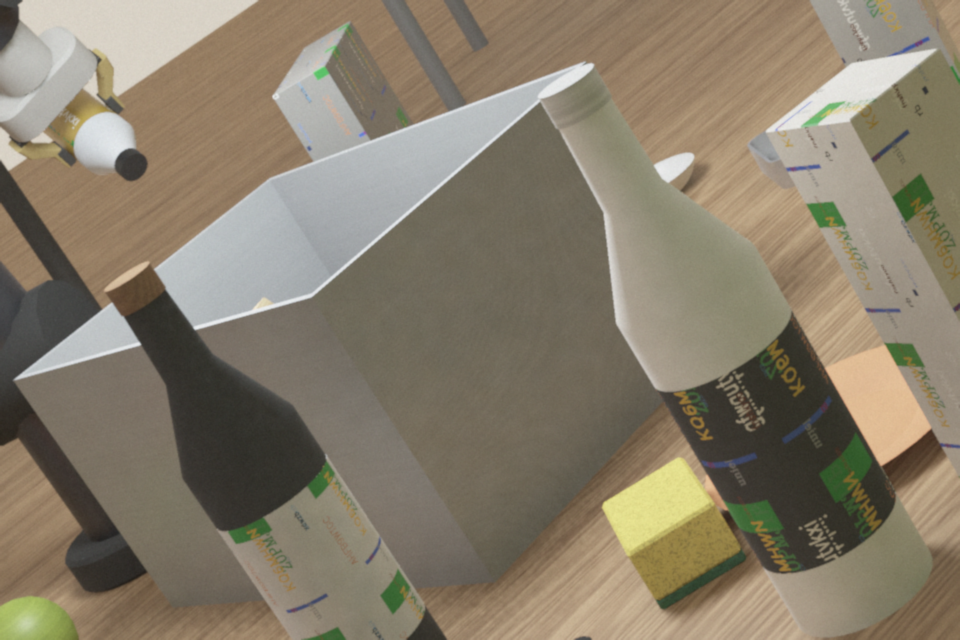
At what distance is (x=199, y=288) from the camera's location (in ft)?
5.37

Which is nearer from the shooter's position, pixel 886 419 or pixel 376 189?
pixel 886 419

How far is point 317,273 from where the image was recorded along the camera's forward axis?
67.49 inches

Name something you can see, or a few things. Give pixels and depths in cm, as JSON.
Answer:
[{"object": "bottle", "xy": [743, 383], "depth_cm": 94.2}]

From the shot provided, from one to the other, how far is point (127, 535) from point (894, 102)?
2.676 ft

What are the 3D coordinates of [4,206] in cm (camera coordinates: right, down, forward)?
(-54.1, -12.9, 229.2)

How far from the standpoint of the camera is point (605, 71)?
249.1cm

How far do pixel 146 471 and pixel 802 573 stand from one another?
0.64 m

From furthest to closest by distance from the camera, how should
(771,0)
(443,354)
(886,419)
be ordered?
1. (771,0)
2. (443,354)
3. (886,419)

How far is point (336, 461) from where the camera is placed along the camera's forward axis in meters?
1.31

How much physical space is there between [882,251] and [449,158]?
605mm

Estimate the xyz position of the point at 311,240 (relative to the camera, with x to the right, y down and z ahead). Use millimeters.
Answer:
(-143, -68, 1710)

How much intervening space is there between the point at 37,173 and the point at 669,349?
4645 millimetres

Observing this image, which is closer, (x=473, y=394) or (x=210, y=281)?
(x=473, y=394)

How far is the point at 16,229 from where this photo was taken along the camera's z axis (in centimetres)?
449.6

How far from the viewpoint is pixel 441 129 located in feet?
5.00

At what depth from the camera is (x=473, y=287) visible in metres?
1.30

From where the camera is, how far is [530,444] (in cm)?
131.4
